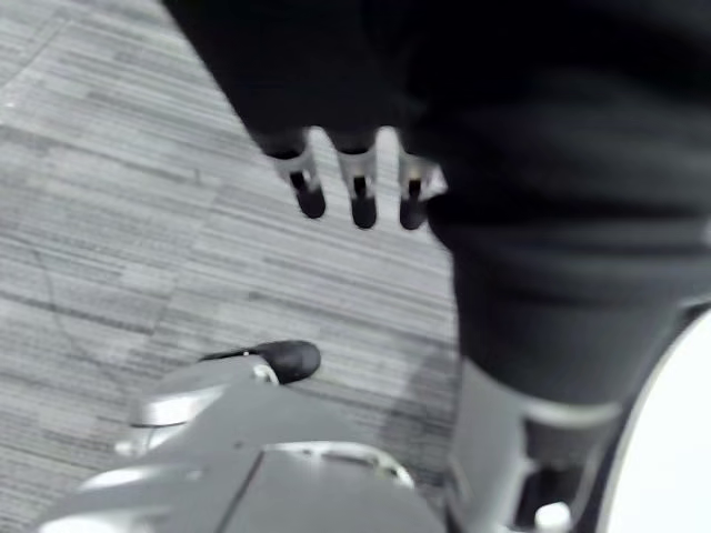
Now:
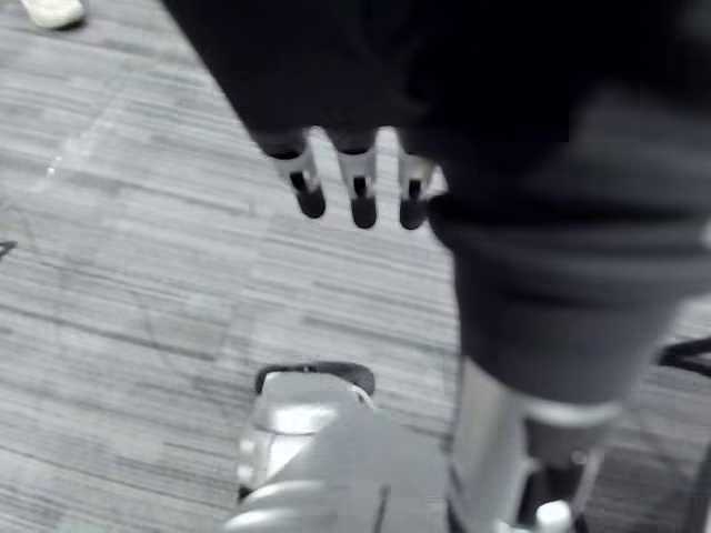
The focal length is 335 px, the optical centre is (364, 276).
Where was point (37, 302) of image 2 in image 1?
out of view
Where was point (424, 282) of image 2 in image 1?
[373, 262]
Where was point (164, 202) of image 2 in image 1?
[100, 164]
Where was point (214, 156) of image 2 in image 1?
[158, 118]
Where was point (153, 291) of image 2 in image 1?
[85, 259]
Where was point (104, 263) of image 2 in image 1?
[30, 227]
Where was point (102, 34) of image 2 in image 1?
out of view
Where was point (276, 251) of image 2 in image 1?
[223, 223]
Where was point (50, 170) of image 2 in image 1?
out of view
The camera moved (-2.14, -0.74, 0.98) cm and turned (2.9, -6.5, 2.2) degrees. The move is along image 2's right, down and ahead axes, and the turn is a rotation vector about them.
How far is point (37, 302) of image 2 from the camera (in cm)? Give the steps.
In image 1: out of view, so can't triangulate
Estimated depth ≈ 53.1 cm
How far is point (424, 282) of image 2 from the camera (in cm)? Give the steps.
In image 1: (373, 262)
Lens distortion: small
Corrected for the turn = (373, 262) rotated by (-2.9, 6.5, -2.2) degrees = (411, 278)
Shift in x = 411 - 424 = -13 px
Pixels from centre = 411 - 364 = 47 px
Depth = (focal length · move right - pixels from centre · move ahead) / shift = (335 · (-2.14) - 47 · 0.98) / (-13) = (-716.9 - 46.06) / (-13) = -762.96 / (-13) = 58.7 cm
